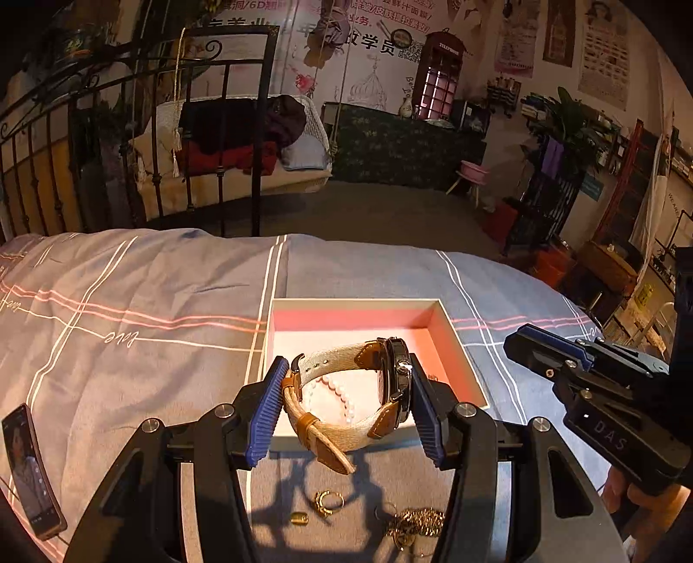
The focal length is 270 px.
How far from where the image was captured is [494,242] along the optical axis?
6.268 feet

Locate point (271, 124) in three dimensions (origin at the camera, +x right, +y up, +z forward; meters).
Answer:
(-0.431, 0.958, 1.264)

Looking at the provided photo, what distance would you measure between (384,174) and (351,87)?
3.284 feet

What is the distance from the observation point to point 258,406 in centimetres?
7.6

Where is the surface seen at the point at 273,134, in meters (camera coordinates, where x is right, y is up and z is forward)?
(-0.414, 0.893, 1.286)

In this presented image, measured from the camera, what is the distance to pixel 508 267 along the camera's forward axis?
0.516 metres

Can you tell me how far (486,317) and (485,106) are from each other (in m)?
3.317

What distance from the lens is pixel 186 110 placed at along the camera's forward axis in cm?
103.6

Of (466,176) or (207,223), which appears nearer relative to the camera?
(207,223)

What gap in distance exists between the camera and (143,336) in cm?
25.6

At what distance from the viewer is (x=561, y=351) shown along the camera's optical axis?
0.374 feet

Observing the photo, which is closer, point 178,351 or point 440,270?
point 178,351

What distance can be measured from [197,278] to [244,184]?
102.4cm

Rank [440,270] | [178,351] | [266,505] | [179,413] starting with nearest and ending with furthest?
[266,505]
[179,413]
[178,351]
[440,270]

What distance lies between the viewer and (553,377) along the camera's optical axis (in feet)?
0.358

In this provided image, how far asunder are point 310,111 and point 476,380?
1.872 meters

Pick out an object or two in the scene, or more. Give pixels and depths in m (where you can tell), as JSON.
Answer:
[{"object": "bed", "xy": [130, 347], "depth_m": 0.239}, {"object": "small gold tag", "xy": [299, 519], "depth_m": 0.151}, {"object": "phone", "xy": [30, 472]}, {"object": "watch", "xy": [352, 390], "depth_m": 0.259}, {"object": "open box", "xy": [459, 364], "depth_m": 0.256}]

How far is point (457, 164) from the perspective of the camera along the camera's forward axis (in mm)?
2572
